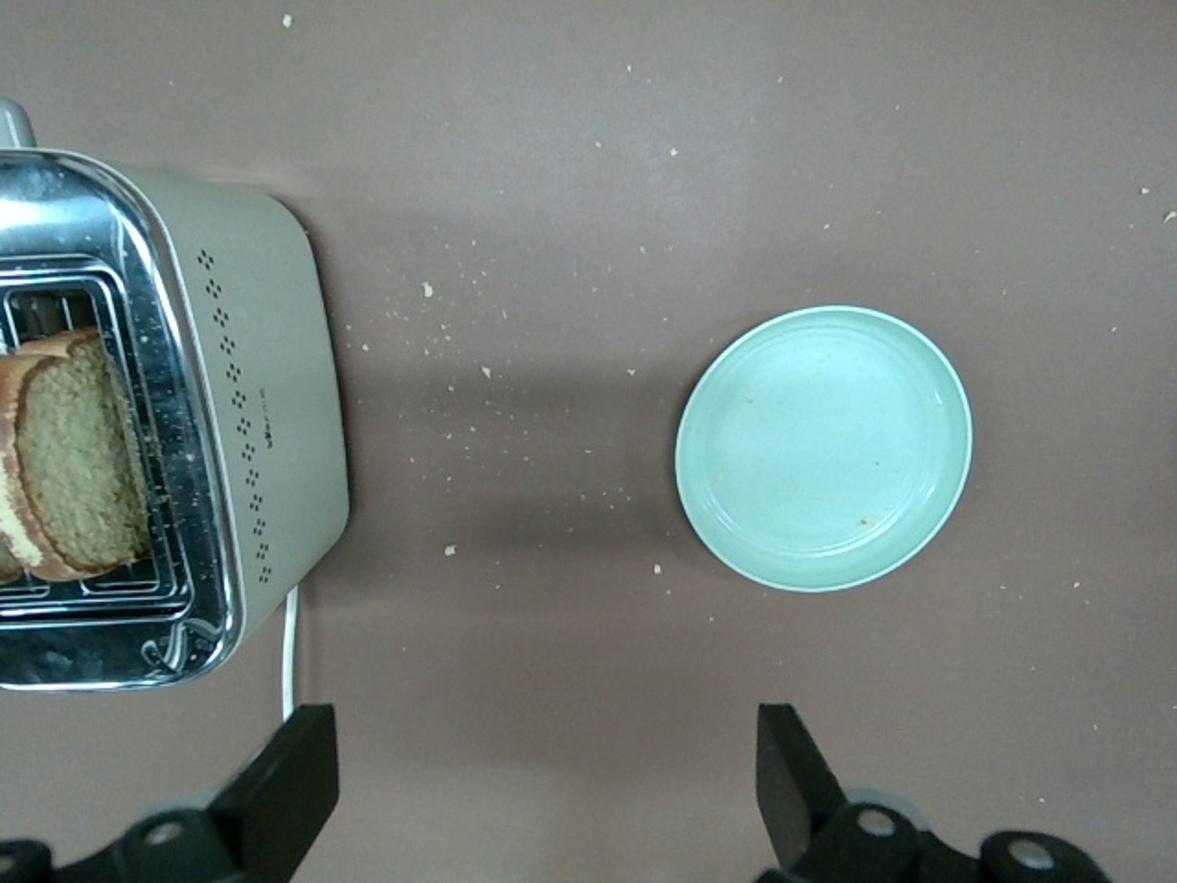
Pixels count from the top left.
The blue plate seen at (x=822, y=455) is the destination. Which way should the toaster be pushed: left or right? Answer: Right
To get to the blue plate seen at (x=822, y=455), which way along the depth axis does the bread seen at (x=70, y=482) move, closer to the camera or farther from it? Answer: Farther
Which way does the toaster need to move relative to the camera to reach the blue plate seen at (x=822, y=455), farther or closer? Answer: Farther
Relative to the blue plate seen at (x=822, y=455), tell me if the bread is right or left in the image. Answer: Left
Is the blue plate seen at (x=822, y=455) too wide to fit between the fingers when they open to 9 centimeters? Answer: Yes
which way does the toaster move in the image to get to the blue plate seen at (x=822, y=455), up or down? Answer: Down
On the screen, to get to the bread, which vertical direction does the toaster need to take? Answer: Down
